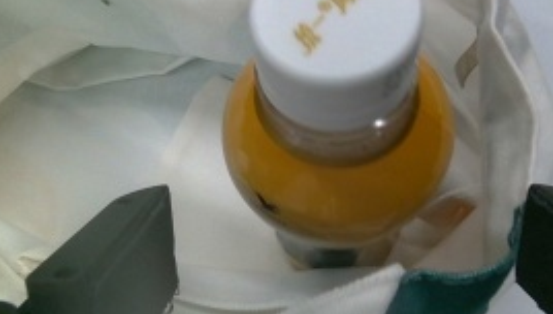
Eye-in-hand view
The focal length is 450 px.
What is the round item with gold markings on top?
A white bottle cap
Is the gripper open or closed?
It's open
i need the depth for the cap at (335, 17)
about 74 mm
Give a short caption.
Bottle of amber liquid in a white fabric bag
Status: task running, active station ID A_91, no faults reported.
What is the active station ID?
The active station ID is A_91.
